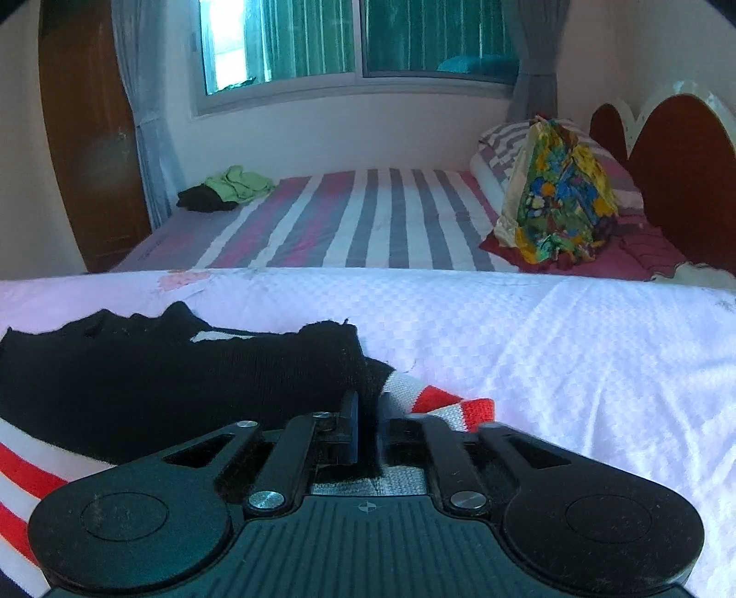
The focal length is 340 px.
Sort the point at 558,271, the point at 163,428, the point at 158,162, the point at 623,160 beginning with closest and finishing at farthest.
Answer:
the point at 163,428 → the point at 558,271 → the point at 623,160 → the point at 158,162

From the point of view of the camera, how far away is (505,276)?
0.856 feet

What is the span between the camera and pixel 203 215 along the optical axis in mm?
1157

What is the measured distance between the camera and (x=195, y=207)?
1.188m

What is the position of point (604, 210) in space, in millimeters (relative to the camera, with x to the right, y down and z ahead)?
(686, -314, 795)

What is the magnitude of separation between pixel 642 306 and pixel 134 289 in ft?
1.474

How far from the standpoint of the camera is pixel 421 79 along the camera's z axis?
1.264 metres

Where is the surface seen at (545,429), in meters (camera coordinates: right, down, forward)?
(0.087, 0.056, 0.148)

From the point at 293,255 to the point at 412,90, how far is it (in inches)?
41.00

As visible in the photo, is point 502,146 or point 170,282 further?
point 502,146

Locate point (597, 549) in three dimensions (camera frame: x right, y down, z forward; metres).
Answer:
(0.036, 0.037, 0.036)

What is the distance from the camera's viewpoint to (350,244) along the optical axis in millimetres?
891

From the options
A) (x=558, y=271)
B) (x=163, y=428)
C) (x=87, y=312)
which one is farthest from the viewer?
(x=558, y=271)

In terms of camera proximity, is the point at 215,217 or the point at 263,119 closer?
the point at 215,217

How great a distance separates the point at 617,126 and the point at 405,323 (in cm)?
153.9

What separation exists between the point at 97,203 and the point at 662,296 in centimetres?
243.0

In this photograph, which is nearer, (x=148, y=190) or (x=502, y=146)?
(x=502, y=146)

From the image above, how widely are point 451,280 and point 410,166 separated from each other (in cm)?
141.2

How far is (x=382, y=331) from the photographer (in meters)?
0.206

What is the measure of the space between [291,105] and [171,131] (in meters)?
0.649

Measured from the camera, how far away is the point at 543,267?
75.9cm

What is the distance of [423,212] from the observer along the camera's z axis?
1.051 metres

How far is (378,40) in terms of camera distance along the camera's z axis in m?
1.194
